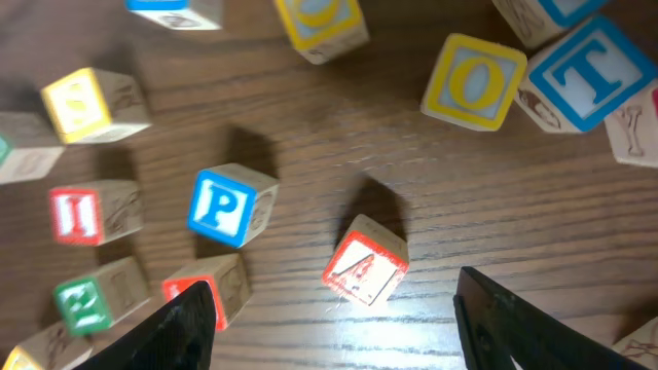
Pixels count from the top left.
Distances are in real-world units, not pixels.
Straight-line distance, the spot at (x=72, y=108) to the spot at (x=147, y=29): 5.9 centimeters.
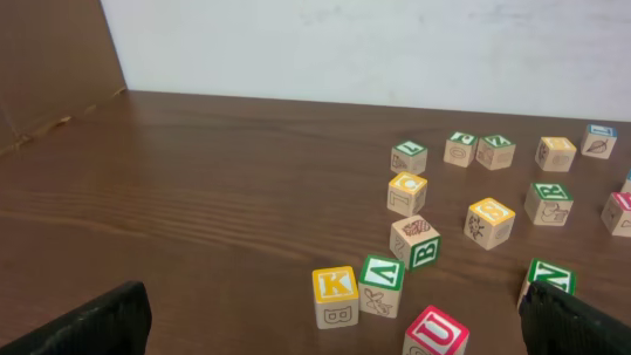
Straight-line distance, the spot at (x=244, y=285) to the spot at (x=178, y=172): 20.9 centimeters.
